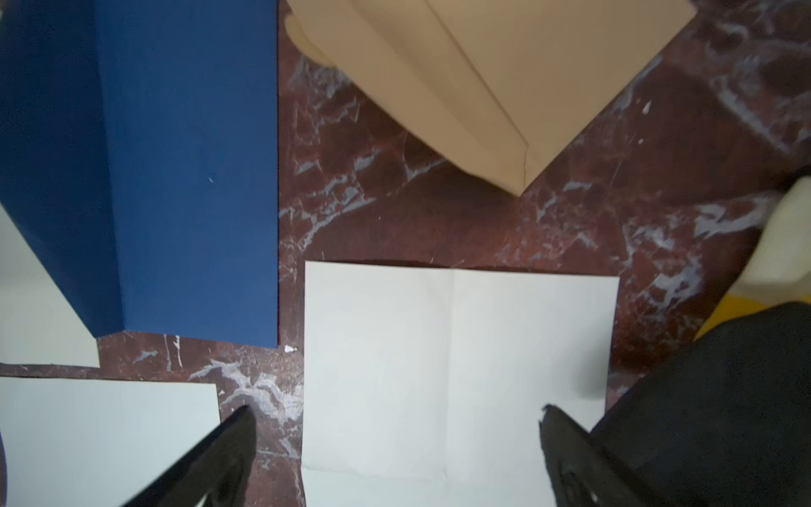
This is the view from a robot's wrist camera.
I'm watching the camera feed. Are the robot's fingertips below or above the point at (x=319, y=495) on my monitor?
above
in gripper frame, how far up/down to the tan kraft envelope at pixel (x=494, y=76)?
up 0.099 m
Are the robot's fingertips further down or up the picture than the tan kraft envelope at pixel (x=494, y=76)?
down
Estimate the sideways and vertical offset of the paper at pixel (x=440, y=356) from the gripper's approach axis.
right 0.027 m / down 0.044 m
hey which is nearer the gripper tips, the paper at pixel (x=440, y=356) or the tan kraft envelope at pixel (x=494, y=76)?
paper
